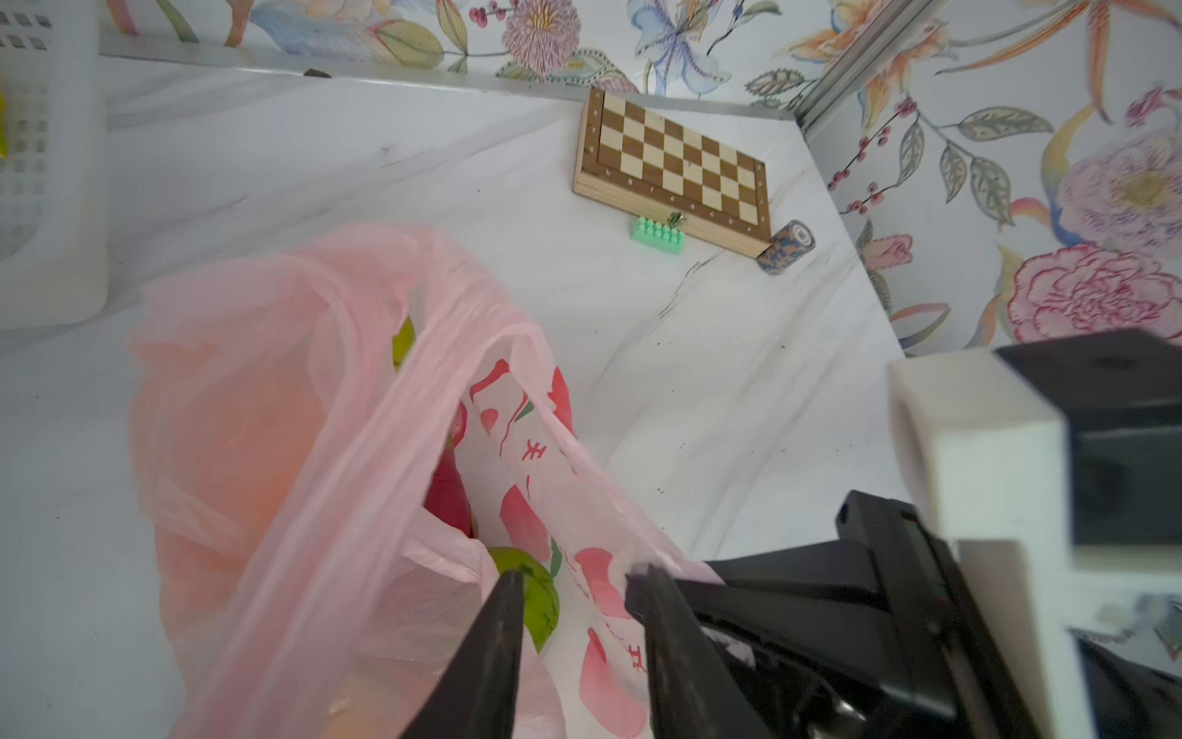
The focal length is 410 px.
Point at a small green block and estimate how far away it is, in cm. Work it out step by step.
Position in the image: (654, 234)
Endpoints: (634, 226), (683, 245)
Size in pixels = sqrt((683 - 634)^2 + (245 - 226)^2) = 53 px
True size ≈ 5.9 cm
Distance from the camera = focal length * true size / size in pixels = 410 * 5.9 / 53 = 45.6 cm
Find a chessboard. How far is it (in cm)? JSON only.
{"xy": [650, 167], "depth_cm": 45.3}
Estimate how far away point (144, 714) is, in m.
0.223
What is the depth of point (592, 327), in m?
0.398
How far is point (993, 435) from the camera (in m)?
0.073
